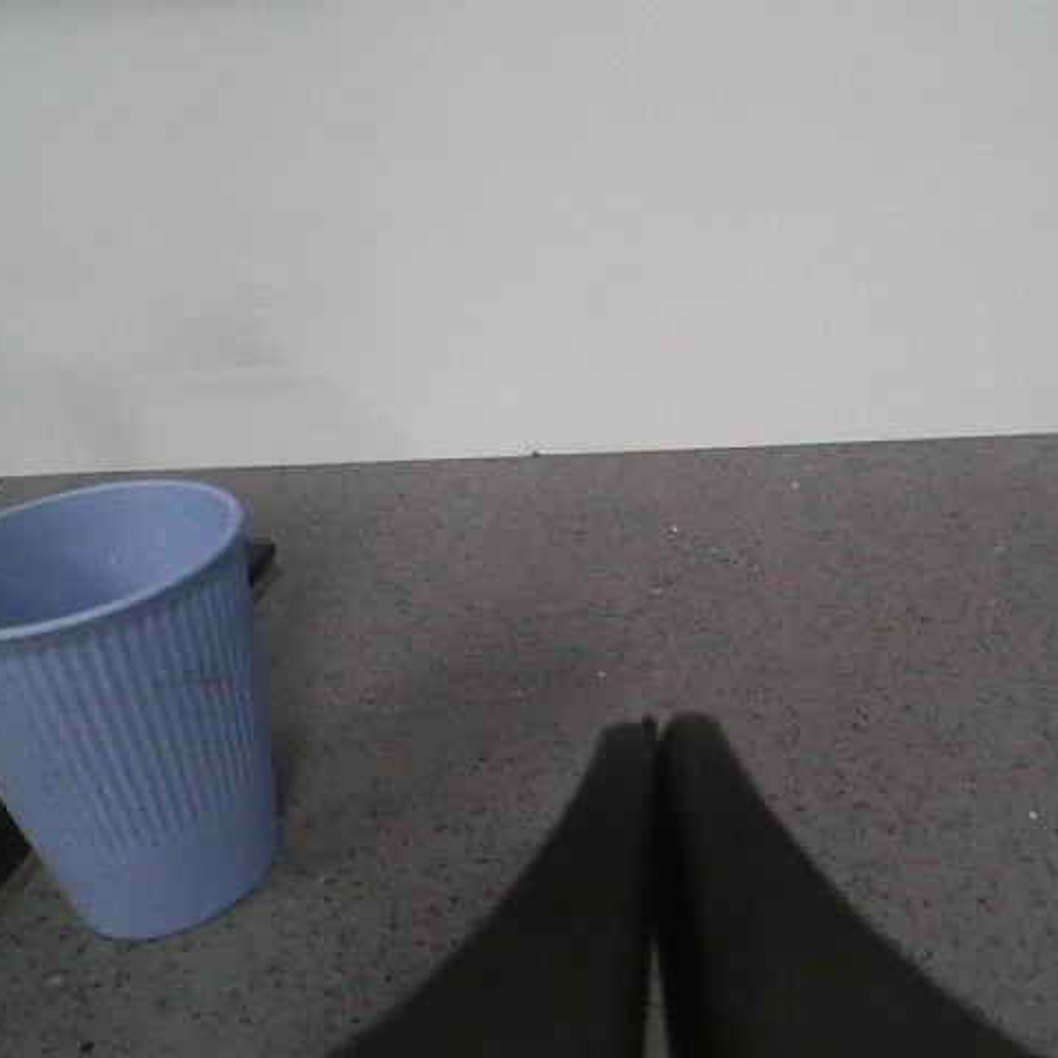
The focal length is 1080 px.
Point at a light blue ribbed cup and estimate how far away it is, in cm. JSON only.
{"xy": [109, 671], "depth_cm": 24.9}
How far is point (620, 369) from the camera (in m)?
0.563
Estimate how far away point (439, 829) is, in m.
0.327
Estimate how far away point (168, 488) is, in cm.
30.9
